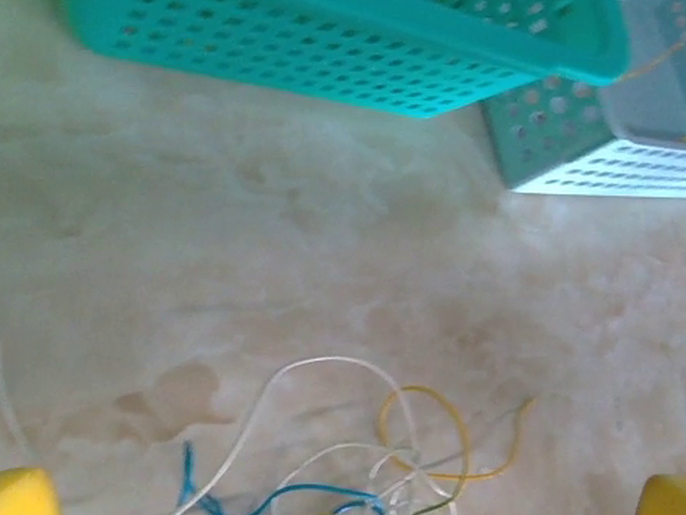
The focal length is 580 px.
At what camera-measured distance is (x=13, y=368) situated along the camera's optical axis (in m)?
0.197

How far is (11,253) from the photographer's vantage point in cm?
20.8

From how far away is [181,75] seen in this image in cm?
26.9

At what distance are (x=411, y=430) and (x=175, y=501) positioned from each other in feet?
0.371

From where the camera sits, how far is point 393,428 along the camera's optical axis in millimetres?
265

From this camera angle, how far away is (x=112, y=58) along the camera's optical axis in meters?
0.254

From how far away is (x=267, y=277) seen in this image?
0.847ft

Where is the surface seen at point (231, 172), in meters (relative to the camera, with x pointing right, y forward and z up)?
(-0.051, 0.266, 0.038)

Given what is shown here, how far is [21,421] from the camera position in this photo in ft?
0.631

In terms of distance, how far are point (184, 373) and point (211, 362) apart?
1.2cm

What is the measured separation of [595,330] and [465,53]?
0.223 meters

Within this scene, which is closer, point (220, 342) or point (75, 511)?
point (75, 511)

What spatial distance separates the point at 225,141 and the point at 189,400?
0.119 m

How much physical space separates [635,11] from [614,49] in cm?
31.9

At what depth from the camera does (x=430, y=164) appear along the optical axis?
33.4 centimetres

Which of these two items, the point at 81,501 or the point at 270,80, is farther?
the point at 270,80

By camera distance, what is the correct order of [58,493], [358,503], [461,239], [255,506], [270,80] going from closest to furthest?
[58,493]
[255,506]
[358,503]
[270,80]
[461,239]

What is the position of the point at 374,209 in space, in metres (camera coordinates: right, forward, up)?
(0.016, 0.302, 0.024)

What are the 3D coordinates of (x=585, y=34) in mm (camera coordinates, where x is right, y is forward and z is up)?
(114, 276, 104)

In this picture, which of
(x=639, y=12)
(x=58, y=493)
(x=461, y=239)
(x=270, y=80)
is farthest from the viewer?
(x=639, y=12)

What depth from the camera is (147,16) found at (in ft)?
0.703

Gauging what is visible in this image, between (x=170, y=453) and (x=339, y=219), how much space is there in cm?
13.5
